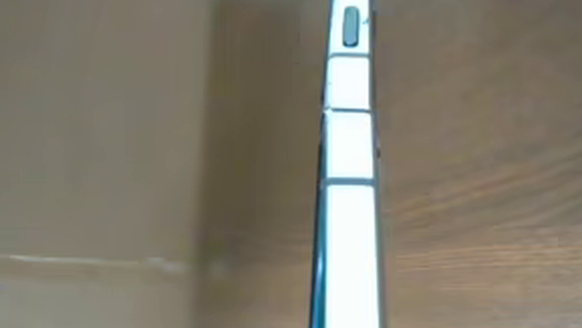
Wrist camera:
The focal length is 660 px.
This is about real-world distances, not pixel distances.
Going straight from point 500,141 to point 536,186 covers four centimetres.
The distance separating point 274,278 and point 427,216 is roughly twenty-five centimetres.
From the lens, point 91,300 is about eighty-two centimetres away.
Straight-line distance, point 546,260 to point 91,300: sixty-five centimetres.
